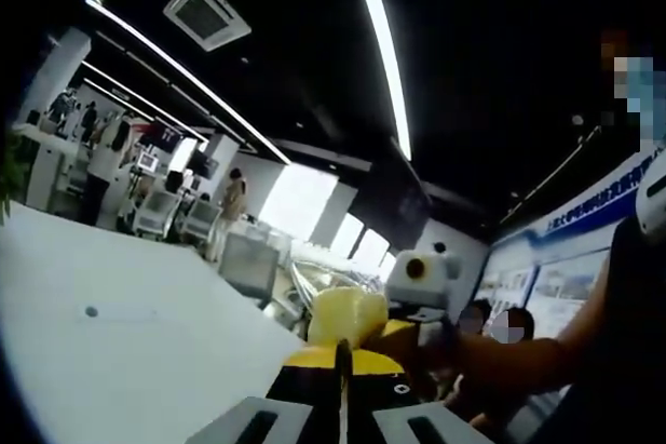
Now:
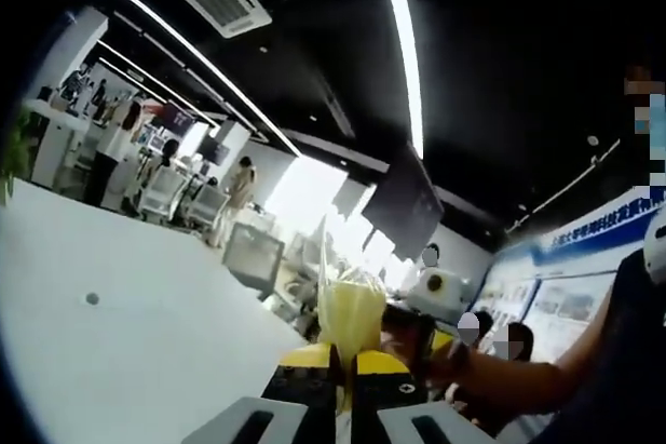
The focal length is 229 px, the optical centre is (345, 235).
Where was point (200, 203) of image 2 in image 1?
[193, 218]
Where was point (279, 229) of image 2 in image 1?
[274, 239]
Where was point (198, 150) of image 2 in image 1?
[188, 166]
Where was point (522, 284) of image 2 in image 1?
[522, 272]
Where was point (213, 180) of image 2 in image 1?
[205, 195]
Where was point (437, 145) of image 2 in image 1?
[423, 142]
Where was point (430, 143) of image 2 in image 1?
[415, 140]
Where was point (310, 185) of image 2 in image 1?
[301, 192]
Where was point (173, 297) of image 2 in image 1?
[172, 309]
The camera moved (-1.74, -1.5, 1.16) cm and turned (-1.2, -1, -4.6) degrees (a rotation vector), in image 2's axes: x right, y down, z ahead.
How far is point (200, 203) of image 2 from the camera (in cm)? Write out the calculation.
In image 1: (193, 218)
Lens distortion: too large to triangulate
Depth ~ 252.7 cm
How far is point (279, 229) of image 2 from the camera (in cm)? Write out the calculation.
In image 1: (274, 239)
Lens distortion: small
Corrected for the turn = (274, 239) rotated by (1.2, 1, 4.6) degrees = (278, 229)
Disparity in x = 278 - 279 = -1 px, too small to triangulate
Depth ~ 473.5 cm
